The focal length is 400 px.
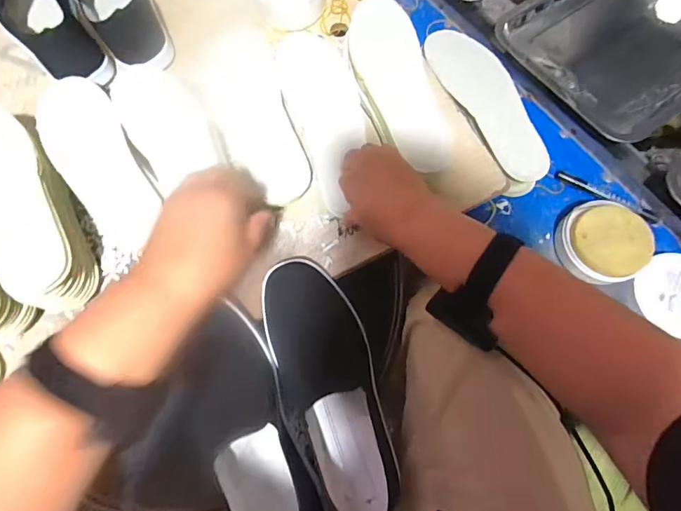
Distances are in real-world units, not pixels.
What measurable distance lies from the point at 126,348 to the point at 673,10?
864mm

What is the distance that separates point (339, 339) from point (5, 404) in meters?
0.289

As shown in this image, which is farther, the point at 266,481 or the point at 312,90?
the point at 312,90

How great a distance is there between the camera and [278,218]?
497mm

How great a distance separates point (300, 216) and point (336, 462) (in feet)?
0.898

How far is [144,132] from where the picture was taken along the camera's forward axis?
1.573 ft

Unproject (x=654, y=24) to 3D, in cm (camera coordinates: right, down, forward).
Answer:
(51.4, -37.7, 60.7)

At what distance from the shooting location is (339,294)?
45.9cm

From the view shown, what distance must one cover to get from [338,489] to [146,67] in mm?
554

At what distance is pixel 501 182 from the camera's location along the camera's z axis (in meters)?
0.501

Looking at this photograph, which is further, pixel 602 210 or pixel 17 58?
pixel 17 58

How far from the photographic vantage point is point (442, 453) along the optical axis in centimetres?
41.6

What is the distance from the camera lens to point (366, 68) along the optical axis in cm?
48.9

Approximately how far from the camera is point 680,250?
0.521 m

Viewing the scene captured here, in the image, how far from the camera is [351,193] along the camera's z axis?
0.395m

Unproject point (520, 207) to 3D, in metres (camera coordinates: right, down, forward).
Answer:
(0.253, -0.069, 0.546)

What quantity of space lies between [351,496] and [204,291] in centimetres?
27.4

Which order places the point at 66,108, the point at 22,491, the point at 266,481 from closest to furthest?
the point at 22,491, the point at 266,481, the point at 66,108

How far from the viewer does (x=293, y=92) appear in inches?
19.56

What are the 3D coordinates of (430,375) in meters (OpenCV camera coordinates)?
(0.096, 0.125, 0.428)

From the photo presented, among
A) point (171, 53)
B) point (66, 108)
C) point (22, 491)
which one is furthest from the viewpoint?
point (171, 53)

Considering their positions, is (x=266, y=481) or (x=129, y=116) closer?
(x=266, y=481)

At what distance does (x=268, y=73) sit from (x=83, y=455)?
1.468ft
